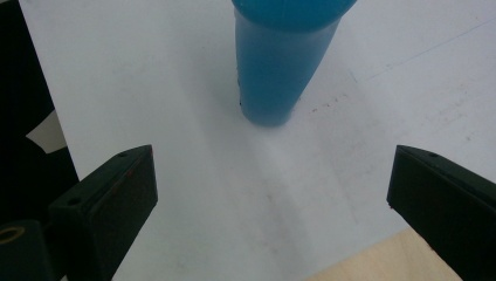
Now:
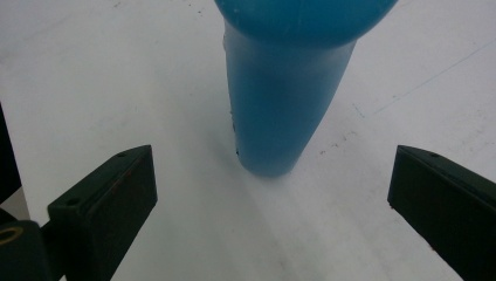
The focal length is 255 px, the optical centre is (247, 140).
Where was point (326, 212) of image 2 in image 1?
[311, 160]
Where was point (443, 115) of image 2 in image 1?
[429, 86]
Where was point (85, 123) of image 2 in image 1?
[108, 66]
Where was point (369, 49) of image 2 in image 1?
[373, 16]
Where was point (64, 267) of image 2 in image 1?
on the gripper
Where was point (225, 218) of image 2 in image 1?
[226, 158]
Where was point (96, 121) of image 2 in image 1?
[117, 65]
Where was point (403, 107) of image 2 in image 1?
[394, 75]
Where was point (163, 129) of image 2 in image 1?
[176, 77]
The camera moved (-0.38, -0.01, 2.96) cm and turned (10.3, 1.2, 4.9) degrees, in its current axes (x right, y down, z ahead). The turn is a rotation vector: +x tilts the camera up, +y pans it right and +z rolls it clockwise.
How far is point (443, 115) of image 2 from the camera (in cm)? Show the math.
Same point in image 1: (429, 86)
Lens distortion: small
Corrected for the turn = (429, 86) rotated by (-10.3, -1.2, -4.9) degrees = (413, 119)
Disparity in x = 413 − 443 = -30 px
Pixels from centre = 413 − 247 = 166 px
Depth = (focal length × move right − pixels from centre × move ahead) / disparity = (255 × (-0.38) − 166 × 2.96) / (-30) = (-96.9 − 491.36) / (-30) = -588.26 / (-30) = 19.6 cm
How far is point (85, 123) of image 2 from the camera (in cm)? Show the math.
Same point in image 1: (108, 66)
Lens distortion: small
Corrected for the turn = (108, 66) rotated by (-10.3, -1.2, -4.9) degrees = (102, 125)
Disparity in x = 102 − 85 = 17 px
Pixels from centre = 102 − 247 = -145 px
Depth = (focal length × move right − pixels from centre × move ahead) / disparity = (255 × (-0.38) − (-145) × 2.96) / 17 = (-96.9 − (-429.2)) / 17 = 332.3 / 17 = 19.5 cm
